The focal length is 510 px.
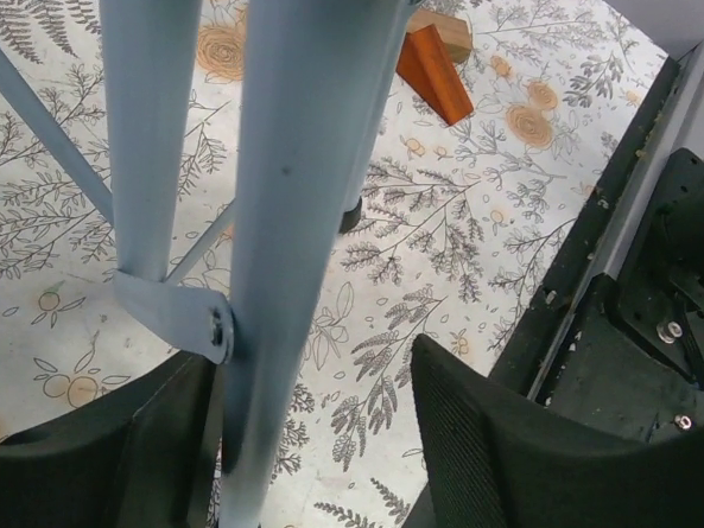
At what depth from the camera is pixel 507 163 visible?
35.3 centimetres

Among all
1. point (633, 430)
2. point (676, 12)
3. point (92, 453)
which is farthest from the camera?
point (676, 12)

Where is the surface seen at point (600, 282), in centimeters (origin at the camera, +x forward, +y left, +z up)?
(33.1, -15.7, -1.2)

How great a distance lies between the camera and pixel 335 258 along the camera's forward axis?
27.0 cm

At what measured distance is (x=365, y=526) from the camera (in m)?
0.22

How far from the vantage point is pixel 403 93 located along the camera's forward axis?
34.5 centimetres

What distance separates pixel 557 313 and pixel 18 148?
1.026 ft

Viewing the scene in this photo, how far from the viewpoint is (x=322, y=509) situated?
21.2 cm

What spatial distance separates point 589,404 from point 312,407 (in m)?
0.16

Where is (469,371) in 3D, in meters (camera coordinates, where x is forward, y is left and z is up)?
(0.111, -0.025, -0.023)

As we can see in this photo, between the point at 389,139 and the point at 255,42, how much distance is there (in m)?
0.26

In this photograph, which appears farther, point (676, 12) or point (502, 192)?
point (676, 12)

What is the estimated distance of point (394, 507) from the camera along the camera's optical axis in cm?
22.4

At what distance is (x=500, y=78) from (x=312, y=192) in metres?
0.36

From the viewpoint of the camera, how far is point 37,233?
21.7 centimetres

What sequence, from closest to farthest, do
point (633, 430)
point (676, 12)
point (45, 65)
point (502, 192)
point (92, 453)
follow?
point (92, 453) → point (45, 65) → point (633, 430) → point (502, 192) → point (676, 12)

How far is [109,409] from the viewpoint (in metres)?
0.09

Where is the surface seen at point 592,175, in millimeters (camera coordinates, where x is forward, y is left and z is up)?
(383, -175, 65)

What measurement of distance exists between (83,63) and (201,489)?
0.798 feet

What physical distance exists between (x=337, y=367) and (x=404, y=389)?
3.6cm

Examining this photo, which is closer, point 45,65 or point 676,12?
point 45,65

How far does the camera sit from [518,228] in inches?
12.95

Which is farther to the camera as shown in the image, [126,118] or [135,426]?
[126,118]
